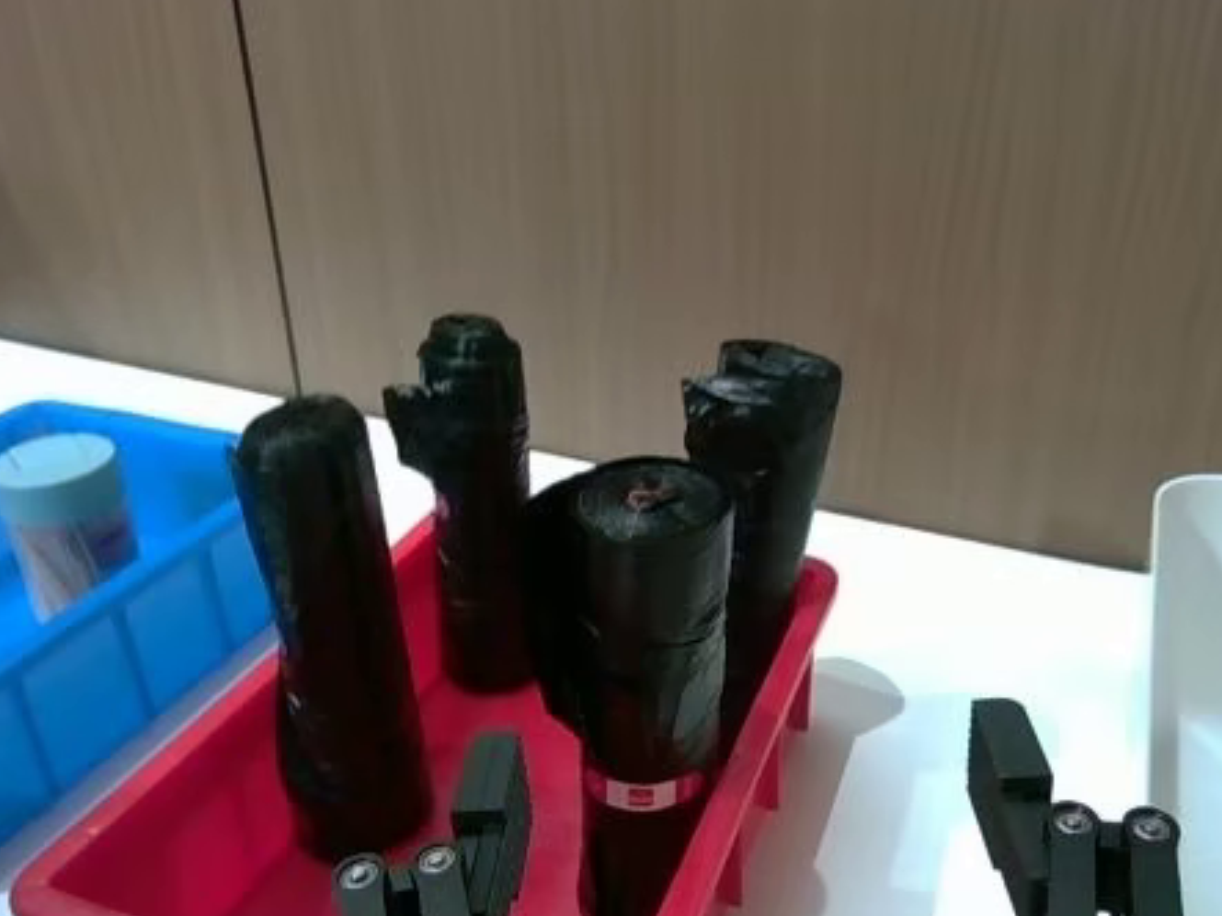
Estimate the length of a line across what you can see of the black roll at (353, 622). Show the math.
True span ≈ 3.6 cm
Edges: (280, 634), (397, 616)
Span in pixels = √((397 − 280)² + (634 − 616)²) = 118 px
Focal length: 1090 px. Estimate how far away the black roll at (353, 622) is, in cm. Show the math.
Depth = focal length × true span ÷ span in pixels = 1090 × 3.6 ÷ 118 = 33.3 cm
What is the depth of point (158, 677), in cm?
44.4
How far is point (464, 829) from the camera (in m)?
0.143
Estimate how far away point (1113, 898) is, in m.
0.133
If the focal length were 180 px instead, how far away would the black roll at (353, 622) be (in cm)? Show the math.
Depth = focal length × true span ÷ span in pixels = 180 × 3.6 ÷ 118 = 5.5 cm
